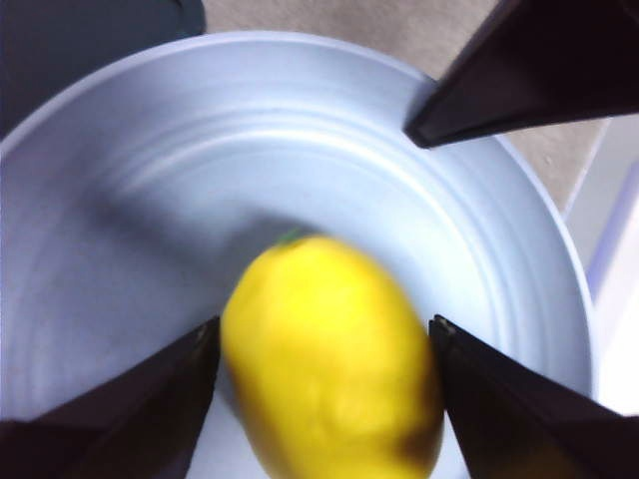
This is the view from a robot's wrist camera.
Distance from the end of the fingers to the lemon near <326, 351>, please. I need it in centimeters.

2.5

